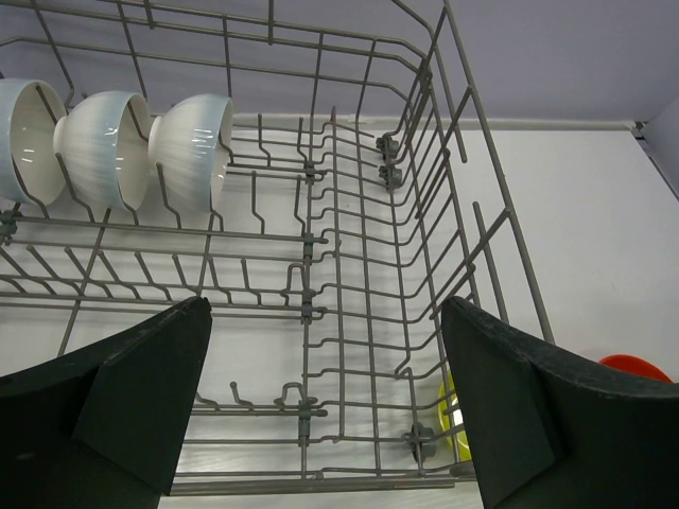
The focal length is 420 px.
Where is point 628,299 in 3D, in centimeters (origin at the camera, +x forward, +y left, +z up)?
(53.4, -37.2, -5.1)

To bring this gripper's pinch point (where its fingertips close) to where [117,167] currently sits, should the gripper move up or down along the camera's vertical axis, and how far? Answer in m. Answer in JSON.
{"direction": "up", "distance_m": 0.100}

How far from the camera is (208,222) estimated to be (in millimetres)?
463

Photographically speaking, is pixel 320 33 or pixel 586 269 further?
pixel 586 269

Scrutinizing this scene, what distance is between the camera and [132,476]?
0.094 meters

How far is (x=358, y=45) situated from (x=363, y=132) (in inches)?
4.66

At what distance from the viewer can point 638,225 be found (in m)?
0.607

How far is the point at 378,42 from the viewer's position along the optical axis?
505mm

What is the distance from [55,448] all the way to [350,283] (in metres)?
0.391

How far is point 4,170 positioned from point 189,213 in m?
0.157

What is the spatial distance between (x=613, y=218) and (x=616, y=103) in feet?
0.759

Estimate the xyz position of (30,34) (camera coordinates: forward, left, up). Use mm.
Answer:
(455, 345, 250)

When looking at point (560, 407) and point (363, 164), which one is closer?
point (560, 407)

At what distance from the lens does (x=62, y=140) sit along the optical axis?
36.7 cm

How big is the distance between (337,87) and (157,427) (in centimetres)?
53.1

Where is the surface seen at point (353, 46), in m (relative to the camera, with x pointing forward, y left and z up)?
(0.502, -0.014, 0.261)

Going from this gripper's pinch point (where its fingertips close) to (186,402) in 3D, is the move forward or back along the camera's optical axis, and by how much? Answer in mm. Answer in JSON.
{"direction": "back", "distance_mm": 23}

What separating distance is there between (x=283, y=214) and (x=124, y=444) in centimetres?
41.0

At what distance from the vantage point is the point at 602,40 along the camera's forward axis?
1.891ft

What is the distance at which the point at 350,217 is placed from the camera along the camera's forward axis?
50.2 cm

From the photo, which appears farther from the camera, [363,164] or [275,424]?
[363,164]

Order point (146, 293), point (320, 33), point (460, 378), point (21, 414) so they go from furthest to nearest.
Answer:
point (320, 33) → point (146, 293) → point (460, 378) → point (21, 414)

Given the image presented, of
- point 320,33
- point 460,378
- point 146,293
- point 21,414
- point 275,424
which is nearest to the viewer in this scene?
point 21,414

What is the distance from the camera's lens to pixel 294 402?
15.17 inches

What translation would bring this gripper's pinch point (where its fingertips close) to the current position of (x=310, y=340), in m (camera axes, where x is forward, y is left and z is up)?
(0.269, 0.027, -0.065)

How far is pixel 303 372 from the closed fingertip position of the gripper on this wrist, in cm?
25.9

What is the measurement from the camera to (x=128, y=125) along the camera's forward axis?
1.268 ft
